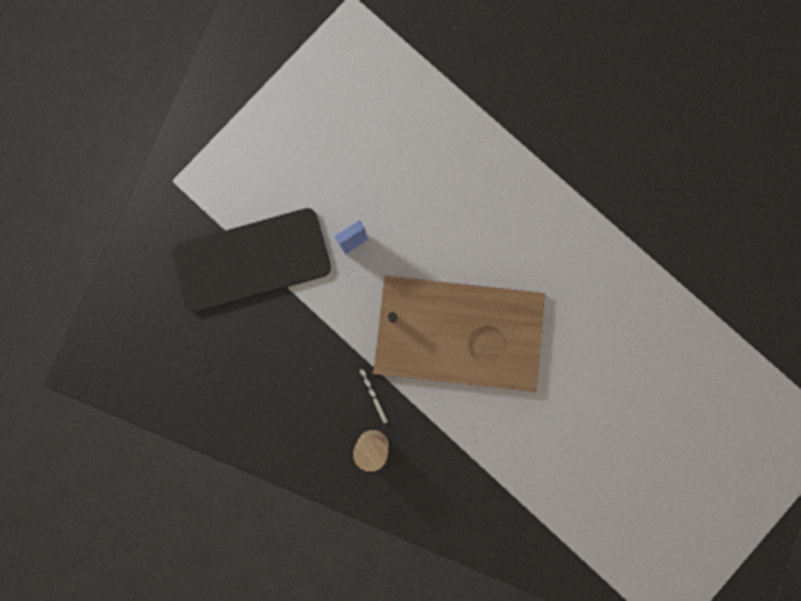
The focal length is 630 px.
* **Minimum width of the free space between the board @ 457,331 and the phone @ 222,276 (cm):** 5.6
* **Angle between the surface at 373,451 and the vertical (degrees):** 90
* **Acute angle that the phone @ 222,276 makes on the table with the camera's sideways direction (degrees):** 16
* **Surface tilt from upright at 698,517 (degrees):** 90
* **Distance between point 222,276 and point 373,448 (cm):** 23.5
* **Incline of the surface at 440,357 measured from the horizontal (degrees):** 0
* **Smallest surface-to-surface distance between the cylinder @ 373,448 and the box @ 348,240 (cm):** 18.4
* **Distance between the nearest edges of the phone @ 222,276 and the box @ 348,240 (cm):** 1.4
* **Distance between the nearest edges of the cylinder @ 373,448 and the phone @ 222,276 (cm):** 16.5
